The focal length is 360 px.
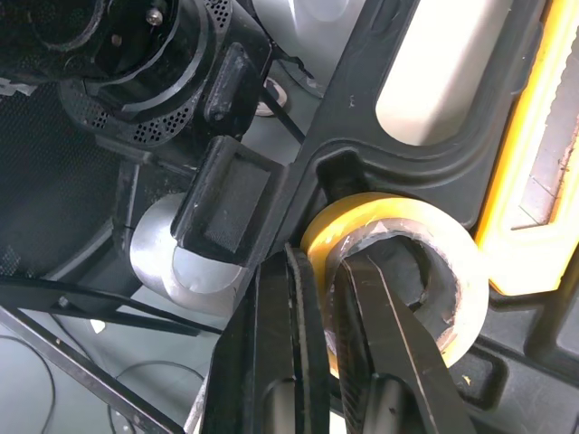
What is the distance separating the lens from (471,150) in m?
0.10

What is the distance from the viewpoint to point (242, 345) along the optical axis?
2.60 inches

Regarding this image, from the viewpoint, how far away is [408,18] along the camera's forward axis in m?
0.11

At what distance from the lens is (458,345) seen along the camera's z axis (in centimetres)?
8.9

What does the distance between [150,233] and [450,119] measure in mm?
205

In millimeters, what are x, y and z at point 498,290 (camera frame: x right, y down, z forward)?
(58, 20, 98)

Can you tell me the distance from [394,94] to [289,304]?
3.40 inches

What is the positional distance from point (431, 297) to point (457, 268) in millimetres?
15

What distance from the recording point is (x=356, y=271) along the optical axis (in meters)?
0.08

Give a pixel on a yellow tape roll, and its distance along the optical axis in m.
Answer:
[452, 298], 0.089 m

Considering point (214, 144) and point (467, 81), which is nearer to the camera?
point (214, 144)

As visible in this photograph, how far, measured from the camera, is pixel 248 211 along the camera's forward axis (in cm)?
10.4

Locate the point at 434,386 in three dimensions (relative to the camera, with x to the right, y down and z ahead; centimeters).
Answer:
(2.4, 2.8, 5.9)

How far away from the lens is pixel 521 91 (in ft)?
0.33

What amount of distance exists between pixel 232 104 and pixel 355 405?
0.21 metres

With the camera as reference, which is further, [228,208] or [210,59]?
[210,59]

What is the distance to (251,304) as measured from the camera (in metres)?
0.07

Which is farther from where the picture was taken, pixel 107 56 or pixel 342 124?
pixel 107 56
